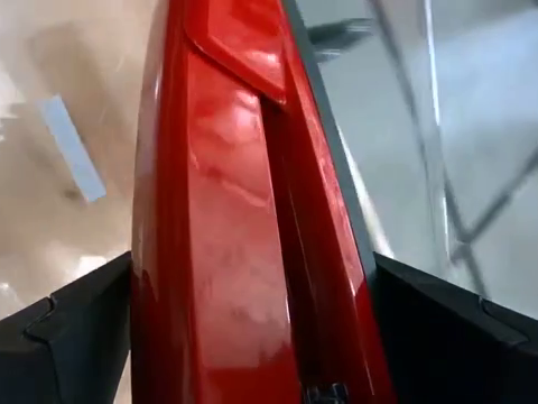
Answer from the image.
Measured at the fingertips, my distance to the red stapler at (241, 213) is 1.8 in.
